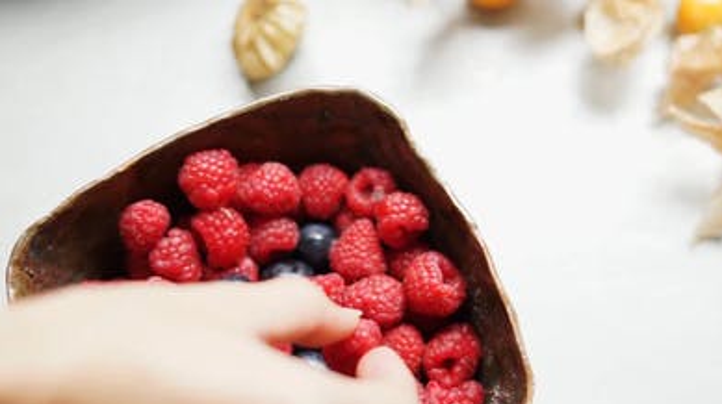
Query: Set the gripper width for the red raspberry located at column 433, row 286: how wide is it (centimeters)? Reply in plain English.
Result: I'd put it at 2.1 centimeters.
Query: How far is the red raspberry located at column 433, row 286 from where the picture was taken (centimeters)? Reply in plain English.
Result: It's 59.9 centimeters away.
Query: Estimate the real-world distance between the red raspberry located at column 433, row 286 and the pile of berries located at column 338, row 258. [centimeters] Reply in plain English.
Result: Around 4.0 centimeters, point to point.
